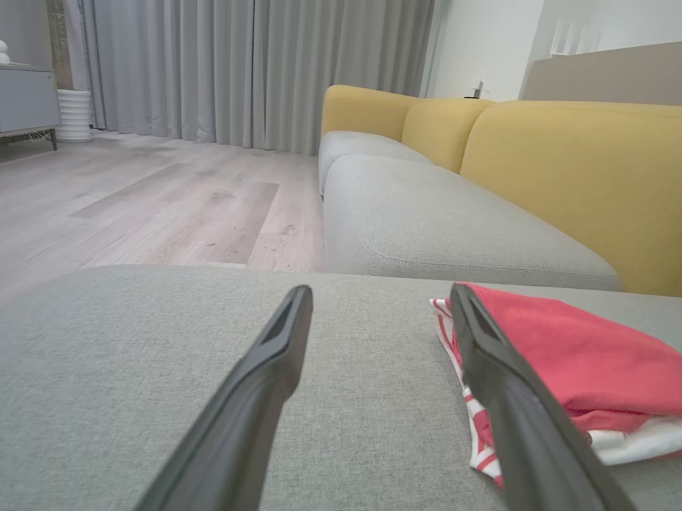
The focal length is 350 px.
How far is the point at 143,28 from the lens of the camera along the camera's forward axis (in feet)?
10.020

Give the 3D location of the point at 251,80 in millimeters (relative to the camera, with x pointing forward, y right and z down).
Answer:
(3277, -797, -1582)

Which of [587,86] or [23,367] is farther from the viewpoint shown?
[587,86]

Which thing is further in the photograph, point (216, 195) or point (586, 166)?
point (216, 195)

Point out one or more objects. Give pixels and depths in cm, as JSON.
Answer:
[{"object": "cloth", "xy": [587, 362], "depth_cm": 21.3}]

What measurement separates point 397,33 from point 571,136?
9.507 feet

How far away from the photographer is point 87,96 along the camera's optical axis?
2640 millimetres

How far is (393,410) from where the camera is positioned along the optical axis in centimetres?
21.4

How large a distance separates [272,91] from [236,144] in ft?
1.951

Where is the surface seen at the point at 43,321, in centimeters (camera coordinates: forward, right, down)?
(29.0, -23.5, 5.3)

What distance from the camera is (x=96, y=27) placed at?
302.1 cm

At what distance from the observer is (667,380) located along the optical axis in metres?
0.201

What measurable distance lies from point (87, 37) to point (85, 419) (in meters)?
3.924

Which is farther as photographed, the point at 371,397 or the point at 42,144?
the point at 42,144

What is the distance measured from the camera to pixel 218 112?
3.361 meters

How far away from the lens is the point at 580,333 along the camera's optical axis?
0.756 ft

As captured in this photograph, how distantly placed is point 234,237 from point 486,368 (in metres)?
1.409

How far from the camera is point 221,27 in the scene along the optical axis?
3097 millimetres
